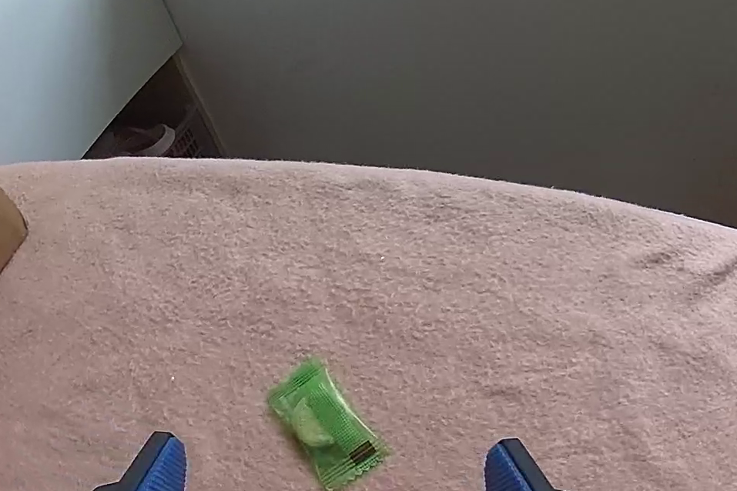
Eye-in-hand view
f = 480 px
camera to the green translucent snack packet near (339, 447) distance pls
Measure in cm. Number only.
16.1
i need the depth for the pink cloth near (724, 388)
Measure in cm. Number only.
13.4
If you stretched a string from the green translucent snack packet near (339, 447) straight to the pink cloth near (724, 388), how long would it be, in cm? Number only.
15.2
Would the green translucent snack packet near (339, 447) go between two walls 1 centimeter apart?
Nope.
